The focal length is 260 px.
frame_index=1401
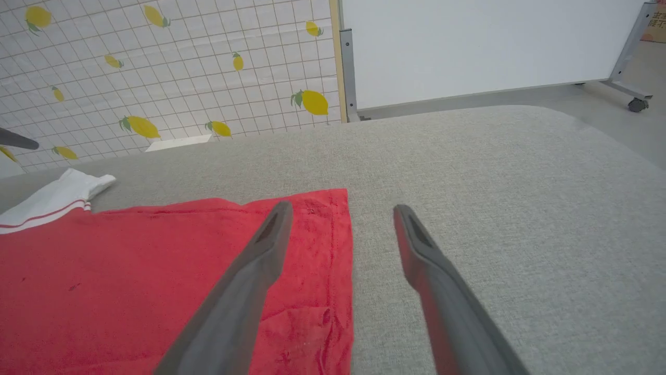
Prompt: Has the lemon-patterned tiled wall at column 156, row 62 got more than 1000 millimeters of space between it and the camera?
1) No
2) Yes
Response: 1

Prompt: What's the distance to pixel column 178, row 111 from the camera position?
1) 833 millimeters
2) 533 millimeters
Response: 1

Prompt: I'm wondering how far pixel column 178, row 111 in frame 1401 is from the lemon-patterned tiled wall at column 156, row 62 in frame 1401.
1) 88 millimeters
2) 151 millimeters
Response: 2

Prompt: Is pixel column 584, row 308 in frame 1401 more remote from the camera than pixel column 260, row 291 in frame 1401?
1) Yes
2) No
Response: 1

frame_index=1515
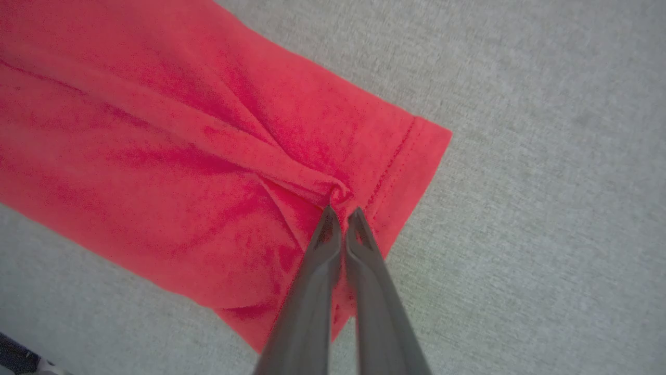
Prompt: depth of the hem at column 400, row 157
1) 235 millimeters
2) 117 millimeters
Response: 2

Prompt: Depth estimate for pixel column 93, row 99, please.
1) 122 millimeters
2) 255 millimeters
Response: 1

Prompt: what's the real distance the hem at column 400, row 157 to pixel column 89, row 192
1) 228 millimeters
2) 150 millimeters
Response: 2

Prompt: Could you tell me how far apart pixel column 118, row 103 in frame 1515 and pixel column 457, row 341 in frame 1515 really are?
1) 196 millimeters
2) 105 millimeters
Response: 1

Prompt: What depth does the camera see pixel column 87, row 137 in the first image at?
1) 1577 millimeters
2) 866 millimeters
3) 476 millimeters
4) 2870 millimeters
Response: 2

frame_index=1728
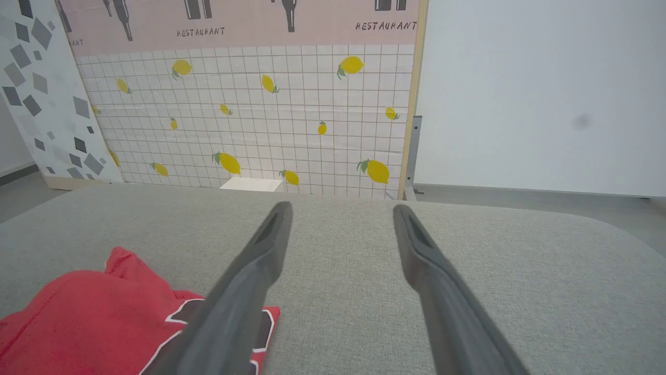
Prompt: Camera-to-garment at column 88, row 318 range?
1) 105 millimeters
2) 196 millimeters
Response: 2

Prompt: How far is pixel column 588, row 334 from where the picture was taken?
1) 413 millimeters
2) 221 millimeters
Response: 2

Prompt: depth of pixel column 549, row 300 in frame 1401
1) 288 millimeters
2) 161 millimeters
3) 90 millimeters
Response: 2

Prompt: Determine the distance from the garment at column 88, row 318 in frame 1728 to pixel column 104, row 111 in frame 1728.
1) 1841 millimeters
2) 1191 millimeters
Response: 2

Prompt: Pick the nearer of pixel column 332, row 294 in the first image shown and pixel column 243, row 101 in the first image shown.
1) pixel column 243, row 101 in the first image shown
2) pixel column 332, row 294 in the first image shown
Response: 2

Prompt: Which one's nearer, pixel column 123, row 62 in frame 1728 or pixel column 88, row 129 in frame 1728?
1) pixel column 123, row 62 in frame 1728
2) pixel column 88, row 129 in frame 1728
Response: 1

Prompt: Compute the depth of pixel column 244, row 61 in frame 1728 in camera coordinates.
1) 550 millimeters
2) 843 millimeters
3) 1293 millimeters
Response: 2

